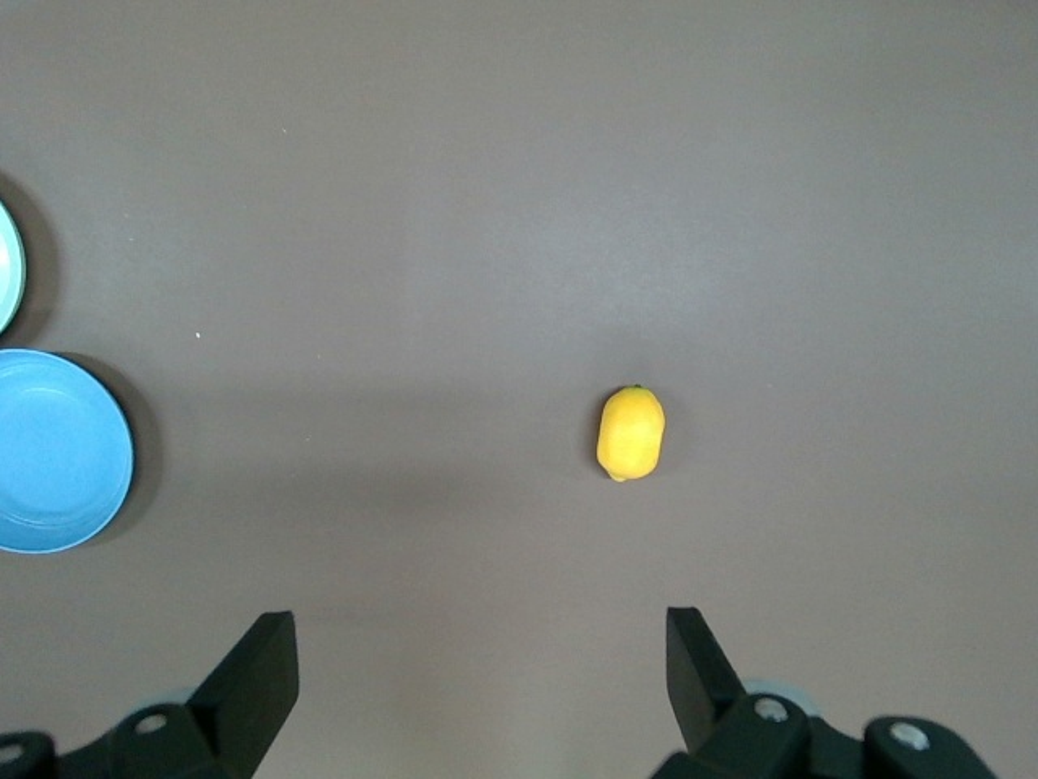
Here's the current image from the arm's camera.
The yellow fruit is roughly 5.6 centimeters across.
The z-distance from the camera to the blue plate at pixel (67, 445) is 60.5 centimeters.
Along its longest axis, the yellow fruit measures 8.5 centimeters.
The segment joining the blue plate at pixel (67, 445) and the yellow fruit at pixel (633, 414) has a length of 54.5 centimeters.
